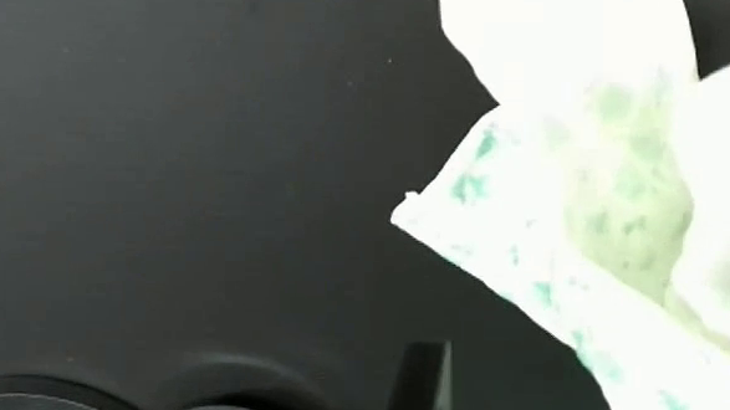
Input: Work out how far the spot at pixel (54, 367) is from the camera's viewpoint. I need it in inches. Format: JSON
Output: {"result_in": 18.7}
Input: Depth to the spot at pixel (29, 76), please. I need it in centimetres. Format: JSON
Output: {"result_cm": 40.0}
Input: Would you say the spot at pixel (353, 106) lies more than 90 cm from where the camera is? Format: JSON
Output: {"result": false}
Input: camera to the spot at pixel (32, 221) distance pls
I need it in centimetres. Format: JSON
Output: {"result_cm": 43.5}
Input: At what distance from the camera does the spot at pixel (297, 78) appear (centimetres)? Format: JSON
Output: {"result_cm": 37.9}
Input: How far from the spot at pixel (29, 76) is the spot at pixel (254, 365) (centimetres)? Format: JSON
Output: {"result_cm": 16.0}
